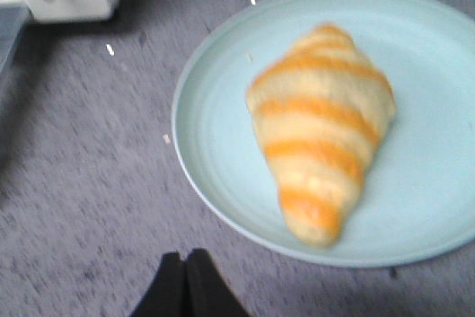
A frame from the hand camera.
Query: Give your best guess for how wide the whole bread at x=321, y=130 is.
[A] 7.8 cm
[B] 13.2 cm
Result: A
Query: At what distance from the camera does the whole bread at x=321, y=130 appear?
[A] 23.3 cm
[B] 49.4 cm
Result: A
